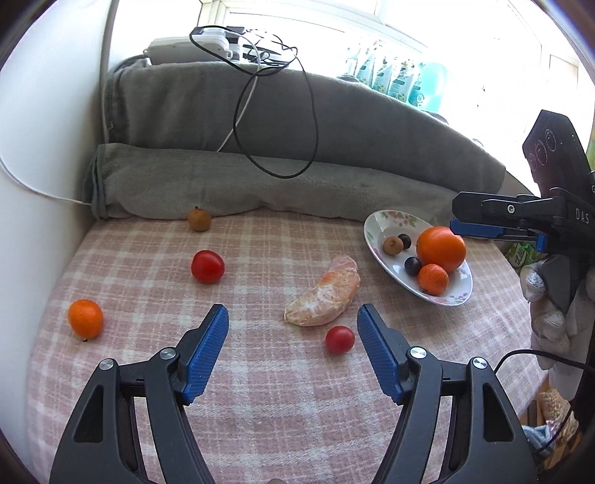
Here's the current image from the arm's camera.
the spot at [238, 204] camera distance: 0.291 metres
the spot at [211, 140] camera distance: 0.281 metres
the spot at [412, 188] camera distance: 0.345 metres
